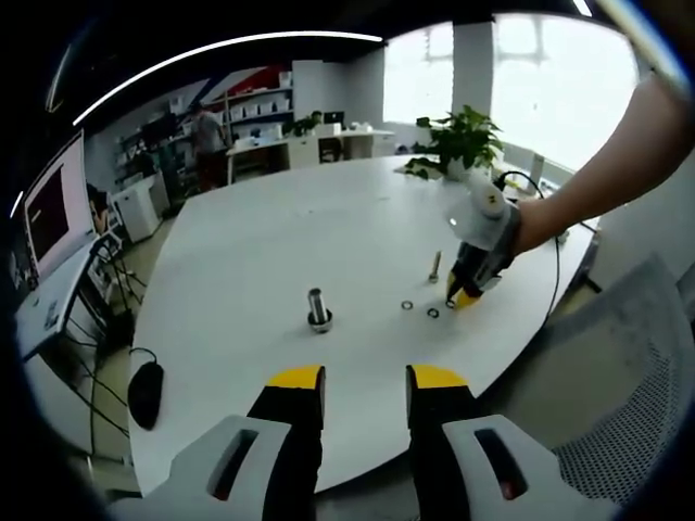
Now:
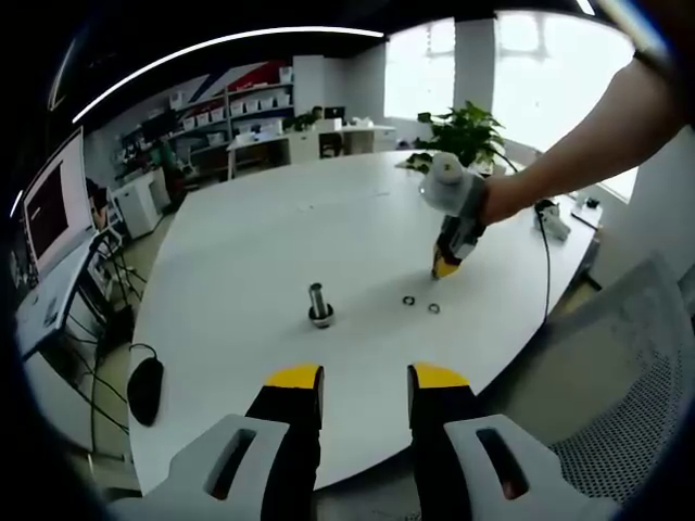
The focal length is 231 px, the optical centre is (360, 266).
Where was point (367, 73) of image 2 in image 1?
[366, 77]
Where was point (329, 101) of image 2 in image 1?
[328, 106]
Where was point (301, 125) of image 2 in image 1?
[300, 130]
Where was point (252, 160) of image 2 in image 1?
[252, 164]
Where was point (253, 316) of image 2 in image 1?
[253, 321]
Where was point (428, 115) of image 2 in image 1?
[426, 120]
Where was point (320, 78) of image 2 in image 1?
[320, 83]
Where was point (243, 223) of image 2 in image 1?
[243, 228]
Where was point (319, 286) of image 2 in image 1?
[318, 291]
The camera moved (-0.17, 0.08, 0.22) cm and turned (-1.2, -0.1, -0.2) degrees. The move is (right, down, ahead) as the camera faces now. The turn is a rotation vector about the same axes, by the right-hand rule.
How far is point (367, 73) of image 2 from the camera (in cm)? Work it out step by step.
Same point in image 1: (366, 77)
Lens distortion: too large to triangulate
Depth ≈ 335.8 cm
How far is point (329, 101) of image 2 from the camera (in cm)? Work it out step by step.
Same point in image 1: (328, 106)
Lens distortion: too large to triangulate
Depth ≈ 404.0 cm
